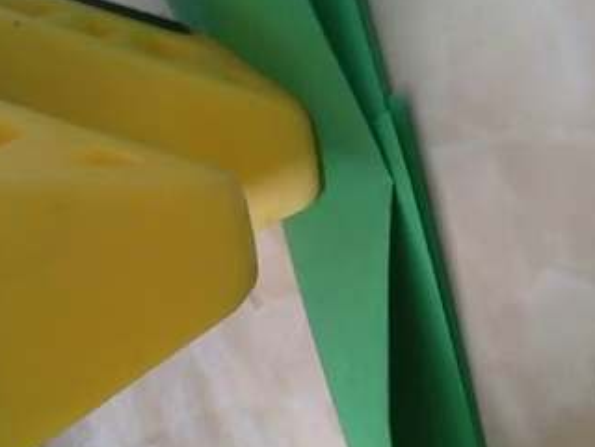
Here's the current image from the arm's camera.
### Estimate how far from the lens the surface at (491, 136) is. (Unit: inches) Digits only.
3

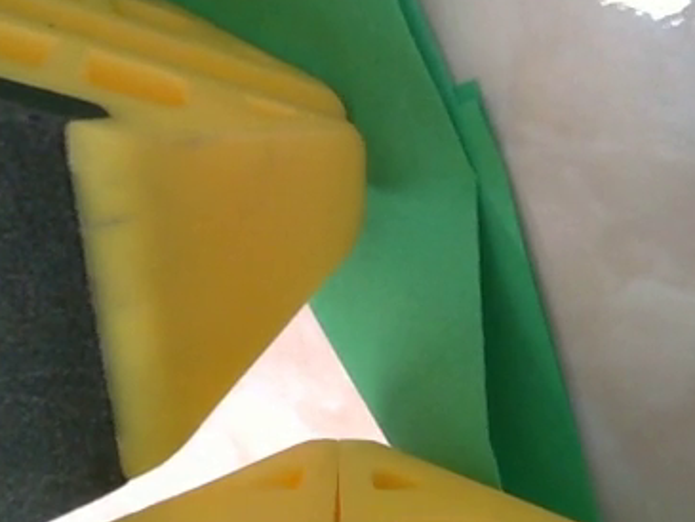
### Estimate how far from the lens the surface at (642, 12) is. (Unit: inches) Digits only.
3

